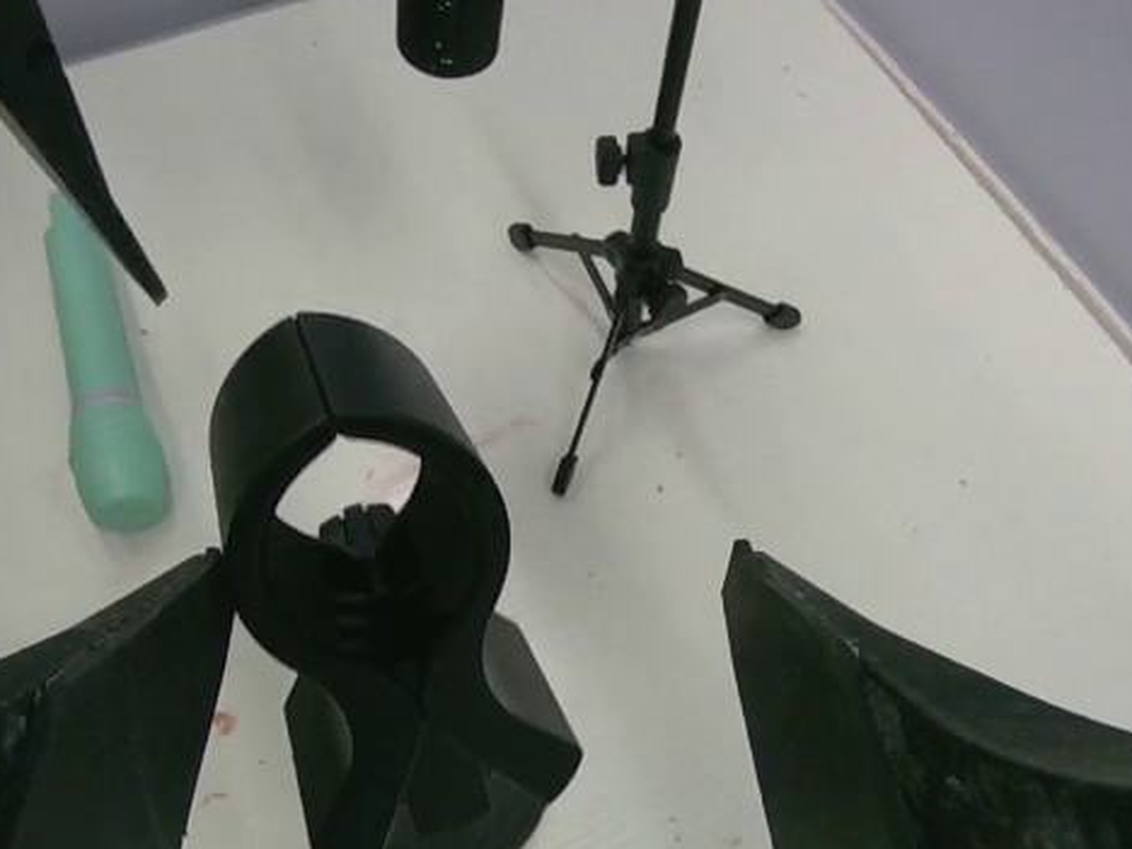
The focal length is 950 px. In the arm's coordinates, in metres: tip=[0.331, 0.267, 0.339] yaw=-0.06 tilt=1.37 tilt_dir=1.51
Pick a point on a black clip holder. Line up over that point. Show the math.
Black clip holder: at (431, 741)
Where the gripper would land: (478, 587)
Offset right in the picture: about -0.009 m
Offset up in the picture: about -0.019 m
Picture right, in the arm's axes = (cos(yaw), sin(yaw)) = (cos(-0.06), sin(-0.06)) = (0.998, -0.060)
Picture up, in the arm's axes = (-sin(yaw), cos(yaw)) = (0.060, 0.998)
Move = offset right * picture right + offset up * picture up = -0.009 * (0.998, -0.060) + (-0.019) * (0.060, 0.998) = (-0.010, -0.018) m
Goal = tip + move = (0.331, 0.267) + (-0.010, -0.018) = (0.321, 0.249) m
Distance to move = sqrt((-0.010)^2 + (-0.018)^2) = 0.021 m
Lined up already (within 0.02 m)? 0.021 >= 0.02, so no
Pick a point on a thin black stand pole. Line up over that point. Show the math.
Thin black stand pole: at (647, 298)
Where the gripper would land: (478, 587)
Offset right in the picture: about 0.080 m
Offset up in the picture: about 0.247 m
Picture right, in the arm's axes = (cos(yaw), sin(yaw)) = (cos(-0.06), sin(-0.06)) = (0.998, -0.060)
Picture up, in the arm's axes = (-sin(yaw), cos(yaw)) = (0.060, 0.998)
Move = offset right * picture right + offset up * picture up = 0.080 * (0.998, -0.060) + 0.247 * (0.060, 0.998) = (0.095, 0.242) m
Goal = tip + move = (0.331, 0.267) + (0.095, 0.242) = (0.426, 0.509) m
Distance to move = sqrt(0.095^2 + 0.242^2) = 0.260 m
Lined up already (within 0.02 m)? 0.260 >= 0.02, so no
